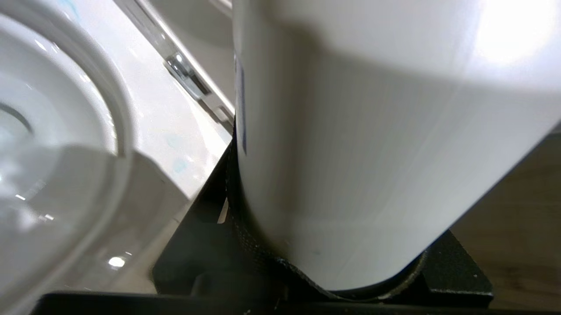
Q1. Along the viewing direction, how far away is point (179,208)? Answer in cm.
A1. 33.2

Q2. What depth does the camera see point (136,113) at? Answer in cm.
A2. 31.3

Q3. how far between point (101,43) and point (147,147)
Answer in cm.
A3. 11.8

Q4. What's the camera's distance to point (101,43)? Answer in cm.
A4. 29.6

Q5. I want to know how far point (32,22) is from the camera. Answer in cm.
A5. 26.7

